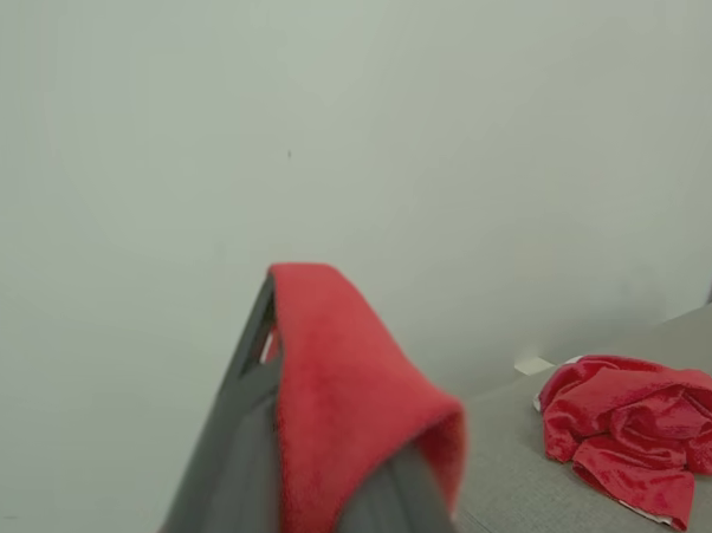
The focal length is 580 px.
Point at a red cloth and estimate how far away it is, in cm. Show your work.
Pixel: (636, 417)
Edges: (602, 490), (665, 366)
Apparent span = √((665 − 602)² + (490 − 366)²) = 139 px
True span ≈ 13.2 cm
Distance = focal length × true span / apparent span = 580 × 13.2 / 139 = 55.1 cm
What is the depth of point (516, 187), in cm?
93.1
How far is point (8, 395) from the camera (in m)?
0.595
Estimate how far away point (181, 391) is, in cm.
70.9
